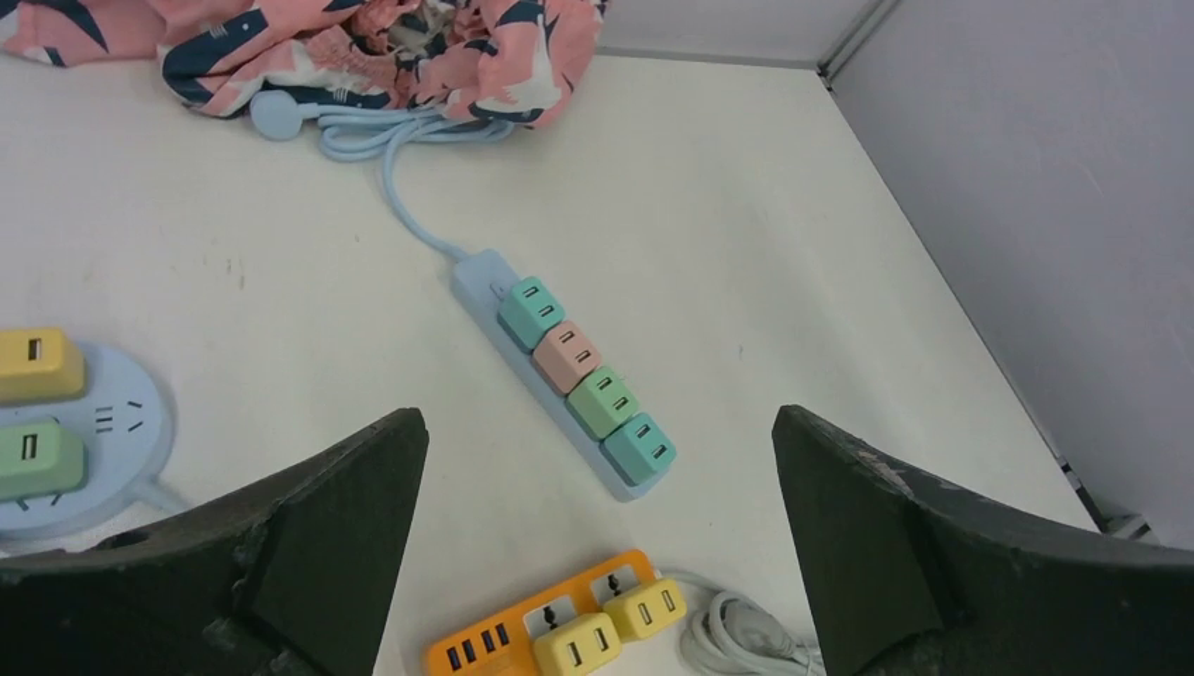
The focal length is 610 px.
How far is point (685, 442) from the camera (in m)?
0.516
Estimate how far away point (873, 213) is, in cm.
77.6
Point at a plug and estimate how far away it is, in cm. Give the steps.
Pixel: (38, 352)
Opposite edges: (39, 328), (43, 399)
Span in pixels = √((43 − 39)² + (399 − 328)²) = 71 px
Real span ≈ 3.9 cm
Depth = focal length × real span ÷ span in pixels = 610 × 3.9 ÷ 71 = 33.5 cm
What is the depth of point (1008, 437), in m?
0.682
